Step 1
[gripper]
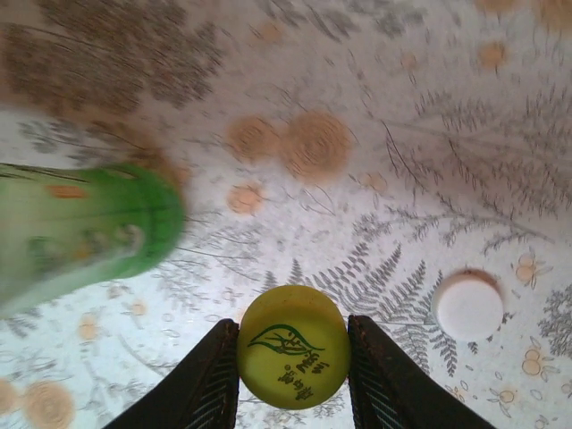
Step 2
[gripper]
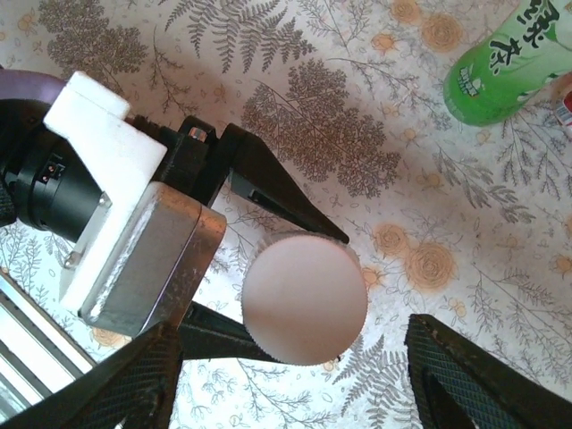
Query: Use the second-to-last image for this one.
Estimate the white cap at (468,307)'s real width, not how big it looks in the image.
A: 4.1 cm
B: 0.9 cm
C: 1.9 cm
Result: A
